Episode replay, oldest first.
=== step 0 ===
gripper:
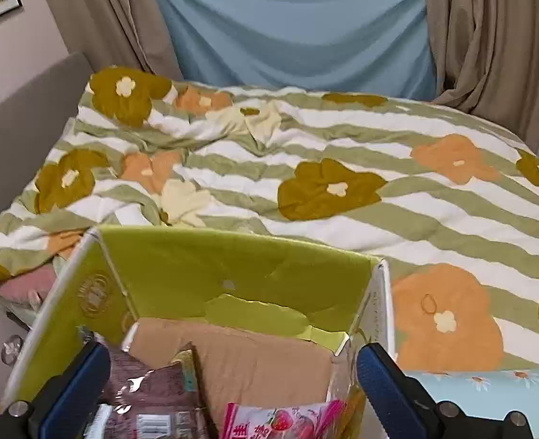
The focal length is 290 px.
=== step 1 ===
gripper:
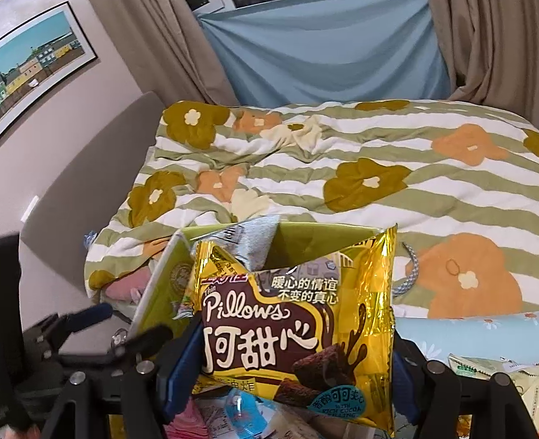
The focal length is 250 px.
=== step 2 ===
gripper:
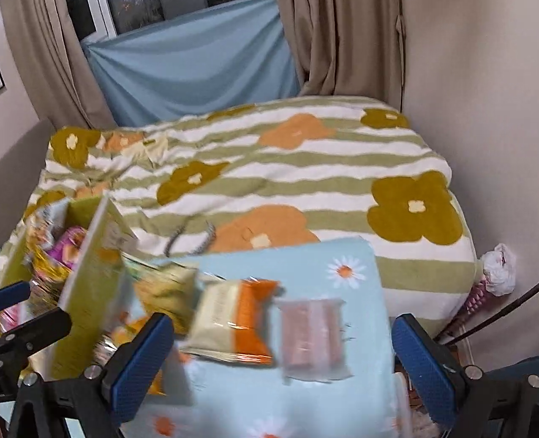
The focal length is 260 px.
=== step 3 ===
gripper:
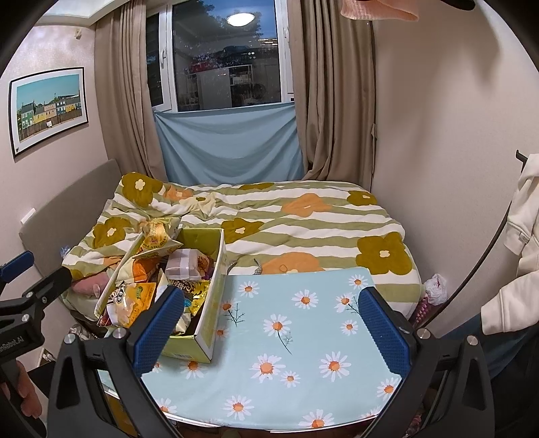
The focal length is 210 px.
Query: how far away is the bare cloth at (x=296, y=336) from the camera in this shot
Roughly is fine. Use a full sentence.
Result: The camera is separated from the bare cloth at (x=296, y=336) by 398 mm.
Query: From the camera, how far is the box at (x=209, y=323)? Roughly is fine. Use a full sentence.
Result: Measured from the camera, the box at (x=209, y=323) is 354 mm away.
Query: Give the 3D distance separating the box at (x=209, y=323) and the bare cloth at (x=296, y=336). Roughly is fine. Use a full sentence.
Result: A straight line from the box at (x=209, y=323) to the bare cloth at (x=296, y=336) would be 184 mm long.
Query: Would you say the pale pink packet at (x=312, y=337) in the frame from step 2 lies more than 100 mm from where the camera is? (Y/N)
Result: Y
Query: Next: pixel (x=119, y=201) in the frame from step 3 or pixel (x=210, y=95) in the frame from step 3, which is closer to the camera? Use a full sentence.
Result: Between pixel (x=119, y=201) in the frame from step 3 and pixel (x=210, y=95) in the frame from step 3, the one closer to the camera is pixel (x=119, y=201) in the frame from step 3.
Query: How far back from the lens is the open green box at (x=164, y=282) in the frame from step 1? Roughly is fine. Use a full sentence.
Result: The distance from the camera to the open green box at (x=164, y=282) in the frame from step 1 is 289 mm.
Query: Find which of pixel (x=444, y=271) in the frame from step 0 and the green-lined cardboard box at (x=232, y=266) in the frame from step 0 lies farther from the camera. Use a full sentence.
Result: Seen from the camera, of pixel (x=444, y=271) in the frame from step 0 and the green-lined cardboard box at (x=232, y=266) in the frame from step 0 the further one is pixel (x=444, y=271) in the frame from step 0.
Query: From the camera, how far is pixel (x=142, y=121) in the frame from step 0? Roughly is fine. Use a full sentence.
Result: The distance from the camera to pixel (x=142, y=121) in the frame from step 0 comes out to 871 mm.
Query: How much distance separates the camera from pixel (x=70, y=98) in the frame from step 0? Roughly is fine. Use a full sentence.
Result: The depth of pixel (x=70, y=98) in the frame from step 0 is 1026 mm.
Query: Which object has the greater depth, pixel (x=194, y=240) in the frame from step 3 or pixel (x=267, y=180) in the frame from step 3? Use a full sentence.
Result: For pixel (x=194, y=240) in the frame from step 3 versus pixel (x=267, y=180) in the frame from step 3, the deeper object is pixel (x=267, y=180) in the frame from step 3.
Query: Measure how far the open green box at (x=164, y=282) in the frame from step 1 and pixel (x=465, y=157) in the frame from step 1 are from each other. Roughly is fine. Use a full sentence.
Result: The Euclidean distance from the open green box at (x=164, y=282) in the frame from step 1 to pixel (x=465, y=157) in the frame from step 1 measures 848 mm.
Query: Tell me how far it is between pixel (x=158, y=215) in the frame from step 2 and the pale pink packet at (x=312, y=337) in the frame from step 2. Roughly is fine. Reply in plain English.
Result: Straight-line distance, pixel (x=158, y=215) in the frame from step 2 to the pale pink packet at (x=312, y=337) in the frame from step 2: 630 mm.
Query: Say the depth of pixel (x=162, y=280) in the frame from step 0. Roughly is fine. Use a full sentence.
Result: From where the picture was taken, pixel (x=162, y=280) in the frame from step 0 is about 264 mm away.
